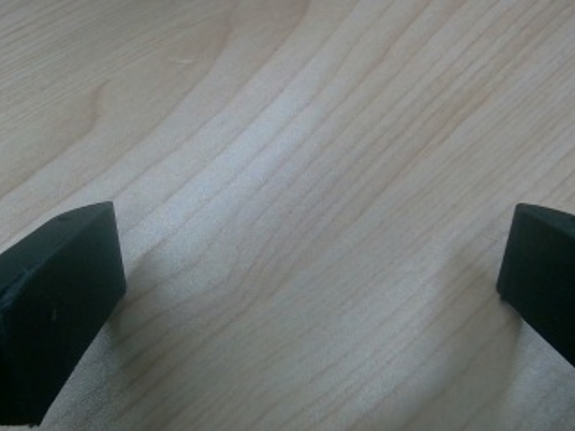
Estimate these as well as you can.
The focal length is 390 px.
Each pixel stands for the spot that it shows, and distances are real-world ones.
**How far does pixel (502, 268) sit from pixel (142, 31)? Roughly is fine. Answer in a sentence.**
Going straight from pixel (142, 31) to pixel (502, 268) covers 140 mm.

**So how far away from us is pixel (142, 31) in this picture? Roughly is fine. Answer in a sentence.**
The camera is separated from pixel (142, 31) by 142 mm.

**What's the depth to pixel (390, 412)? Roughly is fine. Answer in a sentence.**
The image puts pixel (390, 412) at a depth of 90 mm.

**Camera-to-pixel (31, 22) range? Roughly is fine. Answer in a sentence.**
The distance from the camera to pixel (31, 22) is 143 mm.

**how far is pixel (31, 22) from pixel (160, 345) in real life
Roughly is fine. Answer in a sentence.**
Between pixel (160, 345) and pixel (31, 22), the distance is 132 mm.

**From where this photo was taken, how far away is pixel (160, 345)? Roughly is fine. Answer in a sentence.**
The distance between the lens and pixel (160, 345) is 95 mm.

